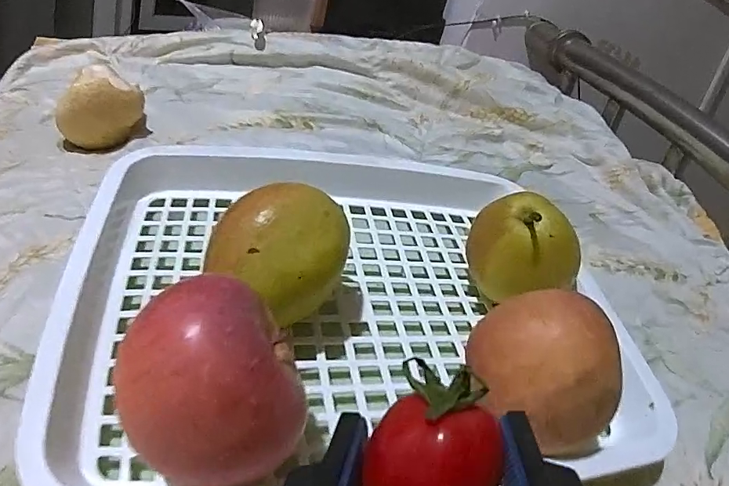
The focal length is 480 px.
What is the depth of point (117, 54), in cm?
44.1
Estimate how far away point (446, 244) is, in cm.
33.3
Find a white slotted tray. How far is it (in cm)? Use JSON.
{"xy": [358, 171], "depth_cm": 33.5}
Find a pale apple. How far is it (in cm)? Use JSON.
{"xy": [543, 370], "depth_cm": 18.5}
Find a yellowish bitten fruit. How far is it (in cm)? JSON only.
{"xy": [99, 117], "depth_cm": 30.4}
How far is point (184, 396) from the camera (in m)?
0.127
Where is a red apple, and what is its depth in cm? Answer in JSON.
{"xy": [205, 381], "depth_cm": 13.0}
